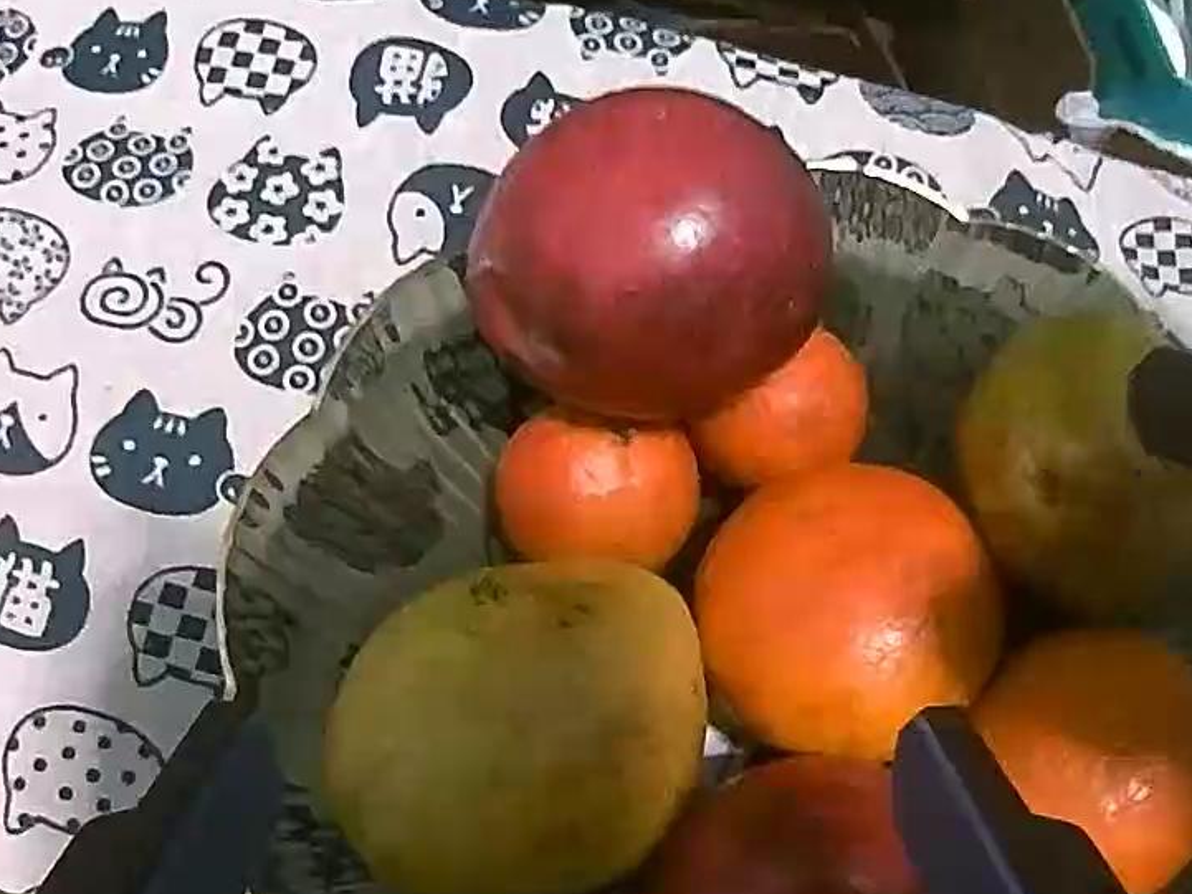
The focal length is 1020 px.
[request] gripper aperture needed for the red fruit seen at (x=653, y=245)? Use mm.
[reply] about 66 millimeters
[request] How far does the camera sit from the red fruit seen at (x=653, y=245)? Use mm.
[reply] about 180 millimeters
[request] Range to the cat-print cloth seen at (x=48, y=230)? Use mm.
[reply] about 270 millimeters
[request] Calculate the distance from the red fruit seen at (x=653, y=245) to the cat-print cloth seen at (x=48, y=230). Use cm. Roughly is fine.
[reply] about 20 centimeters
